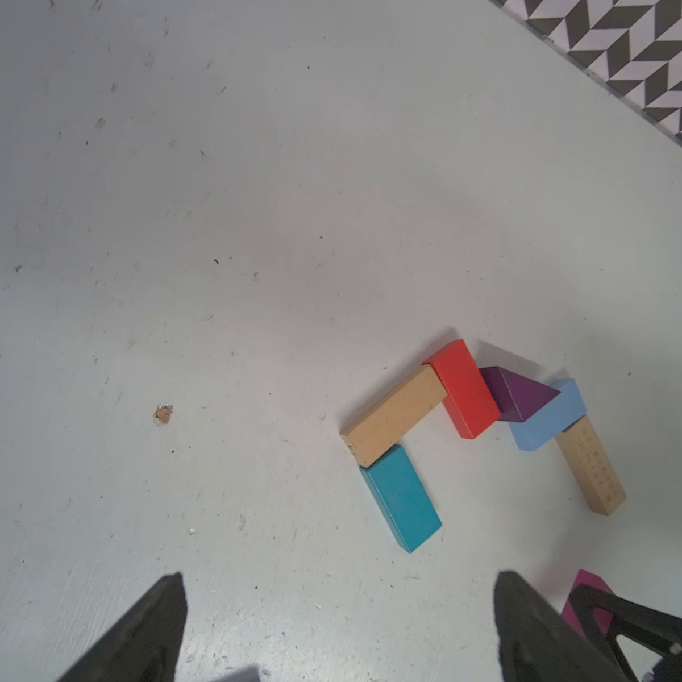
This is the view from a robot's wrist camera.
If I want a cropped picture showing the teal block seen at (x=391, y=477) without the dark purple triangle seen at (x=520, y=396), should I cut from the right or left side?

Right.

Is it false that the dark purple triangle seen at (x=520, y=396) sits left of the photo's centre?

Yes.

From the camera's view, which side of the teal block seen at (x=391, y=477) should I push, right or left, to slide it away from the light blue rectangular block seen at (x=566, y=408)?

Right.

If the red rectangular block seen at (x=471, y=406) were shoved to the left across the picture, would it head toward the edge or the middle?

The middle.

